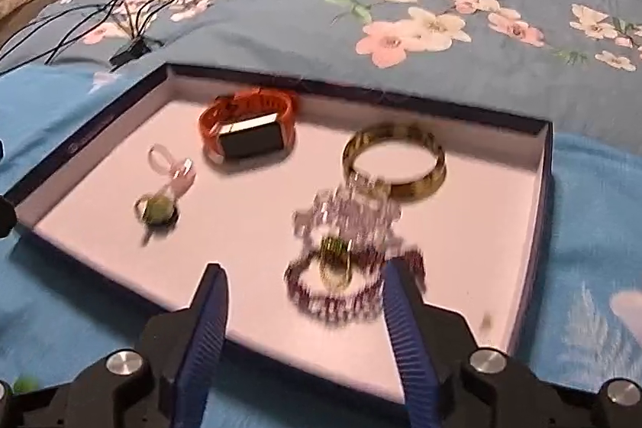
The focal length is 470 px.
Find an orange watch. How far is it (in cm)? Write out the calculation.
Position in the image: (247, 122)
Opposite edges: (200, 133), (294, 114)
Span in the image = √((294 − 200)² + (133 − 114)²) = 96 px
Real span ≈ 6.3 cm
Distance from the camera = focal length × real span ÷ span in the image = 470 × 6.3 ÷ 96 = 30.8 cm
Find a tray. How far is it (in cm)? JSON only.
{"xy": [481, 232], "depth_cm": 23.3}
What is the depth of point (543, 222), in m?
0.20
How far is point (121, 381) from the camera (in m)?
0.07
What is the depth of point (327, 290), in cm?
22.0
